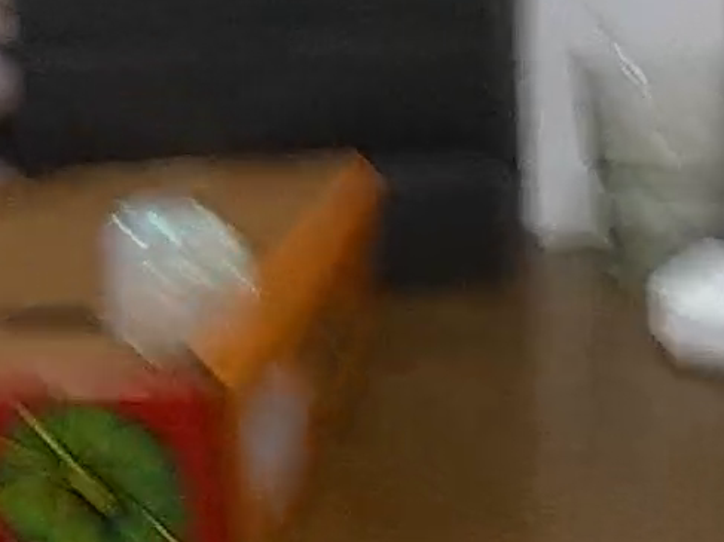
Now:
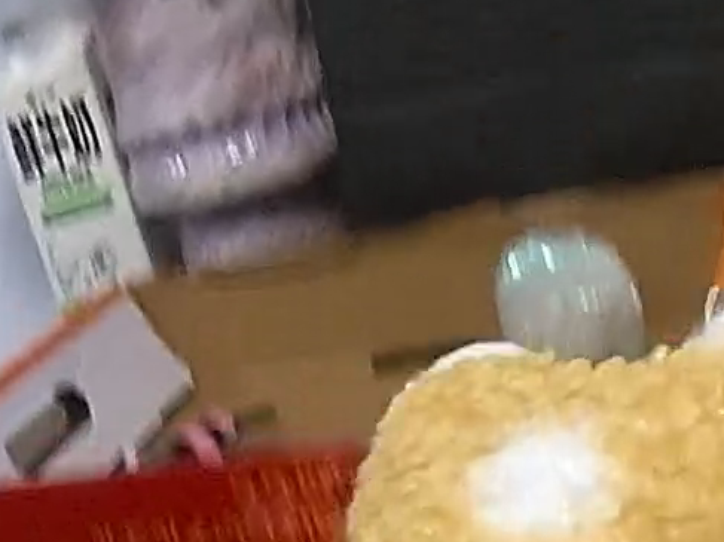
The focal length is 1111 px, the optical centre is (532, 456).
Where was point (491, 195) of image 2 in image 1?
[144, 158]
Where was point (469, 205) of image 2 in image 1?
[117, 166]
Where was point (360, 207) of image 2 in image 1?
[30, 157]
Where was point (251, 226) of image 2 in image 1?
out of view
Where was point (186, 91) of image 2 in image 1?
out of view
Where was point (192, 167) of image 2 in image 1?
out of view
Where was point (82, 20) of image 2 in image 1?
out of view
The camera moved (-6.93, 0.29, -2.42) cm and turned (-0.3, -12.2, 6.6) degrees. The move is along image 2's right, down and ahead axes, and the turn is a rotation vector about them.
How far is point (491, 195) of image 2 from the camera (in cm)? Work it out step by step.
Same point in image 1: (144, 158)
Lens distortion: too large to triangulate
Depth by eye ≈ 56.4 cm
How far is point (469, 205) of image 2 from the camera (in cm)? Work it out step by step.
Same point in image 1: (117, 166)
Lens distortion: too large to triangulate
Depth by eye ≈ 56.8 cm
